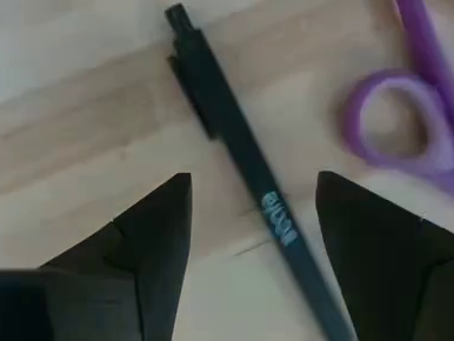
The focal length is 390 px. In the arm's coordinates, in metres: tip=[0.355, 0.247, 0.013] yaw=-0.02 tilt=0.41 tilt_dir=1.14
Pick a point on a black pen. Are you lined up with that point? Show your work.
Black pen: at (231, 141)
Going straight down, the gripper lands at: (248, 186)
Offset right in the image ≈ -0.006 m
Offset up in the image ≈ 0.015 m
Image right, in the arm's axes = (cos(yaw), sin(yaw)) = (cos(-0.02), sin(-0.02)) = (1.000, -0.020)
Image up, in the arm's axes = (-sin(yaw), cos(yaw)) = (0.020, 1.000)
Move = offset right × image right + offset up × image up = -0.006 × (1.000, -0.020) + 0.015 × (0.020, 1.000) = (-0.006, 0.015) m
New position = tip + move = (0.355, 0.247) + (-0.006, 0.015) = (0.349, 0.262) m
Distance to move = √((-0.006)² + 0.015²) = 0.016 m
Lined up (within 0.02 m)? 0.016 < 0.02, so yes
